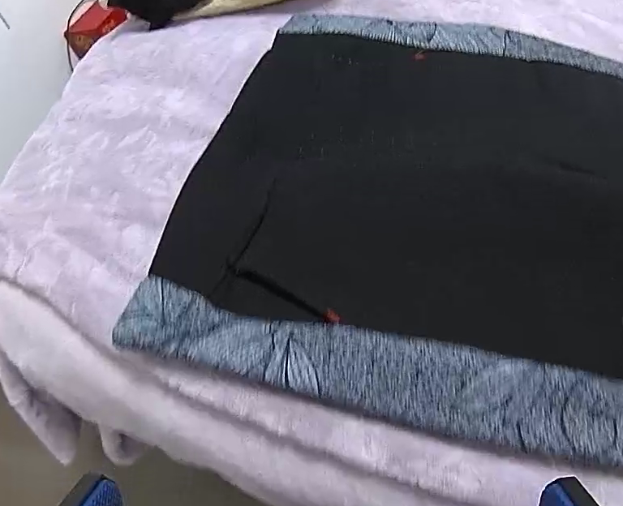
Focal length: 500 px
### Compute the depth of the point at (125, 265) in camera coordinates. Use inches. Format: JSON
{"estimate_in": 13.9}

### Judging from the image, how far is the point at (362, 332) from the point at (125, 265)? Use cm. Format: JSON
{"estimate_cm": 18.7}

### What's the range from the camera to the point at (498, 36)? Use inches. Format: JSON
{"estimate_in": 16.1}

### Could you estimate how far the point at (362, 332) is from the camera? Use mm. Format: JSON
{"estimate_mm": 271}

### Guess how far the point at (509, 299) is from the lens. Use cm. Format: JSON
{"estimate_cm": 26.0}

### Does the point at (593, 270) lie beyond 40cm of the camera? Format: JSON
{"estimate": false}

